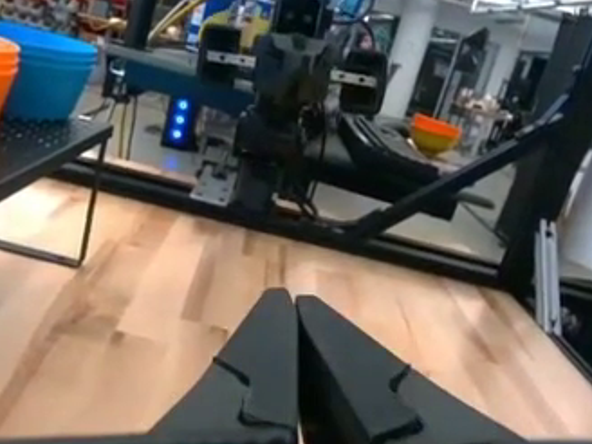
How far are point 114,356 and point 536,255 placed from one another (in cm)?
59.4

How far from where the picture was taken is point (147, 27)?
1257 mm

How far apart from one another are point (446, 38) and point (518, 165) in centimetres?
373.7

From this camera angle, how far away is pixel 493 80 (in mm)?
4367

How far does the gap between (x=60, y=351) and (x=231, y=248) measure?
267 mm

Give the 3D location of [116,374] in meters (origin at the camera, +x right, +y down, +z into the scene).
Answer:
(-0.125, 0.105, 0.395)

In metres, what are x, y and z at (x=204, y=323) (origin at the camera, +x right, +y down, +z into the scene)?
(-0.077, 0.085, 0.486)

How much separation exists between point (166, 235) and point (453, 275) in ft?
1.293

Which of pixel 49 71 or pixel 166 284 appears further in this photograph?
pixel 166 284

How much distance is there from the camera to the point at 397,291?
2.178ft

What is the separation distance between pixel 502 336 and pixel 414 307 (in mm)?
95

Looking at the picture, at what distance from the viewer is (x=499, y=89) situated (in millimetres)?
4390

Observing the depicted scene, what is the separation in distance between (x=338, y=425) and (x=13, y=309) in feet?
1.374

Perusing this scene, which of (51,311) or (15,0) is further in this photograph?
(15,0)

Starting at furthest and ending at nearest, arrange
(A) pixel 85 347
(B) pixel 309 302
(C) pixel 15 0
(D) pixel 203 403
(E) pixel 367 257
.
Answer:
(C) pixel 15 0 → (E) pixel 367 257 → (A) pixel 85 347 → (B) pixel 309 302 → (D) pixel 203 403

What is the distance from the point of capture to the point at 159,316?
0.479 metres

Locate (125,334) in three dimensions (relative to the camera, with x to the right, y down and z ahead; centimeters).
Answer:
(-13.2, 8.7, 44.1)

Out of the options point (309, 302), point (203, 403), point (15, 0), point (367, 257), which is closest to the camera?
point (203, 403)

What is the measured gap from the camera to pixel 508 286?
0.838 metres

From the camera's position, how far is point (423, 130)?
1.502 meters

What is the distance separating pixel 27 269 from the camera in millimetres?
484

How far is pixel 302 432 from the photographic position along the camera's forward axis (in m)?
0.091

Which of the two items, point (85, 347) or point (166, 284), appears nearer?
point (85, 347)
